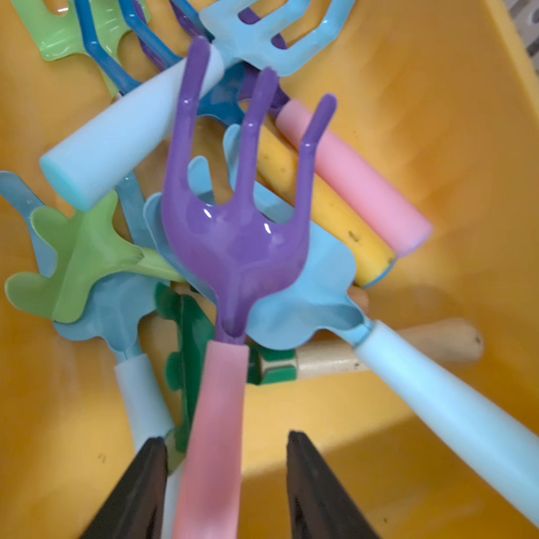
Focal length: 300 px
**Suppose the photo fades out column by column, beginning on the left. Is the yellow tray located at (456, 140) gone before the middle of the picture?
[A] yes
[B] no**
[B]

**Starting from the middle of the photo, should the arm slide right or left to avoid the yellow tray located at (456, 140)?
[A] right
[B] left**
[B]

